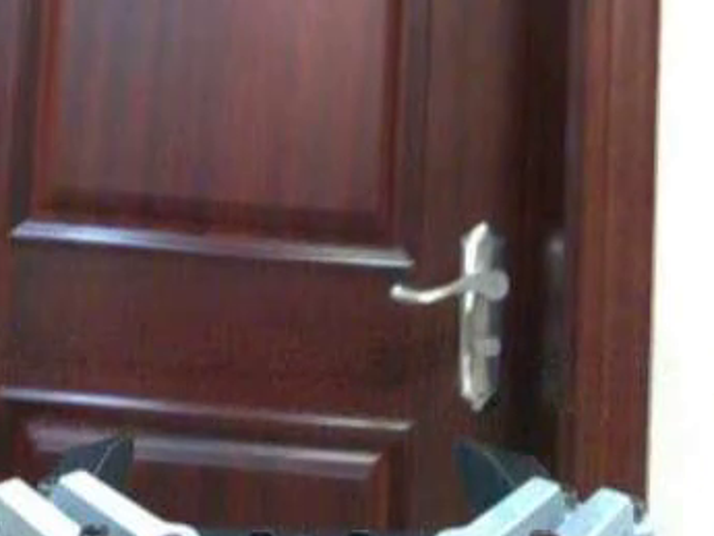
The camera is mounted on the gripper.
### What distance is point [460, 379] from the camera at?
Seen from the camera, point [460, 379] lies at a depth of 74.4 cm.

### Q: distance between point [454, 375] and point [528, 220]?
The 3D distance between point [454, 375] and point [528, 220] comes to 14.5 cm.

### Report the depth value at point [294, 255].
Point [294, 255] lies at roughly 72.6 cm from the camera.

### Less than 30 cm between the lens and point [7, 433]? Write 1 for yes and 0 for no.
0

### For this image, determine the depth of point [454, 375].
The distance between the lens and point [454, 375] is 74.6 cm.

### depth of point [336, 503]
The distance between the lens and point [336, 503] is 73.0 cm.

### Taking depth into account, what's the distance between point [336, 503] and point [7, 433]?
The segment joining point [336, 503] and point [7, 433] has a length of 35.7 cm.

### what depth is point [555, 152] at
Point [555, 152] is at a depth of 69.8 cm.

